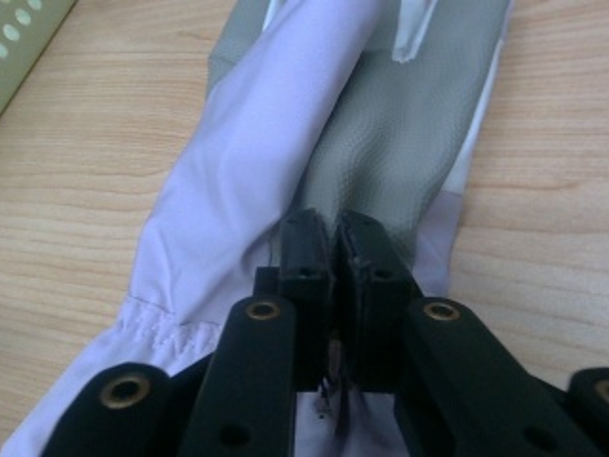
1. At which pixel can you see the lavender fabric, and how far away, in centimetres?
[265, 162], 10 cm
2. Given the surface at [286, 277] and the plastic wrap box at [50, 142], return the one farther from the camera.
not in the image
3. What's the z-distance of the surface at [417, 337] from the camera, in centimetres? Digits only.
7
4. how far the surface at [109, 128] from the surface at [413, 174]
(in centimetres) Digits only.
16
